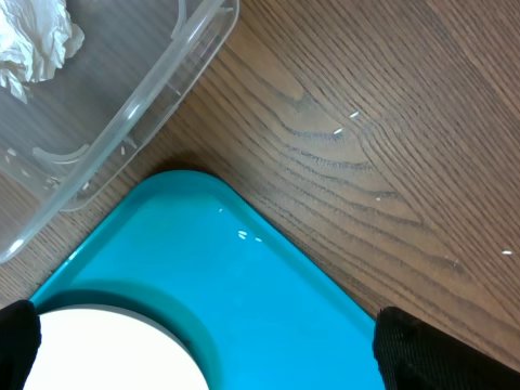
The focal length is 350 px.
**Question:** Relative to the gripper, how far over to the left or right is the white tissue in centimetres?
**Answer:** left 10.1

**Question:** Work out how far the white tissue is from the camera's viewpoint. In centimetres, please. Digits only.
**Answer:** 18.7

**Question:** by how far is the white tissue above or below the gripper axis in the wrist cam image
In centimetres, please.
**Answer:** up 6.6

